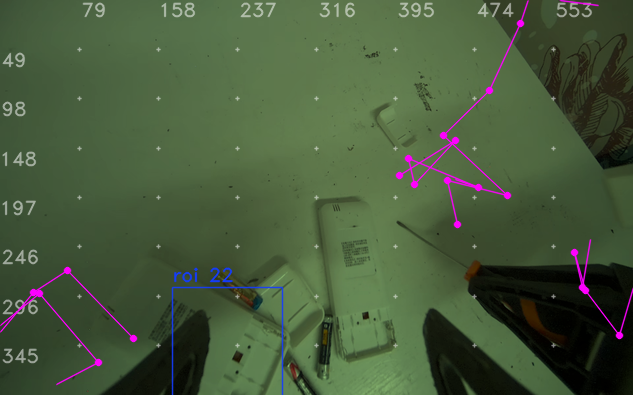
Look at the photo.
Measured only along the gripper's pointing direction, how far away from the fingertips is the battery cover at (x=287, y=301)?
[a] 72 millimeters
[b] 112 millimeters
[a]

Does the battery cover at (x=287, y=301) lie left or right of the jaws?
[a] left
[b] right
[a]

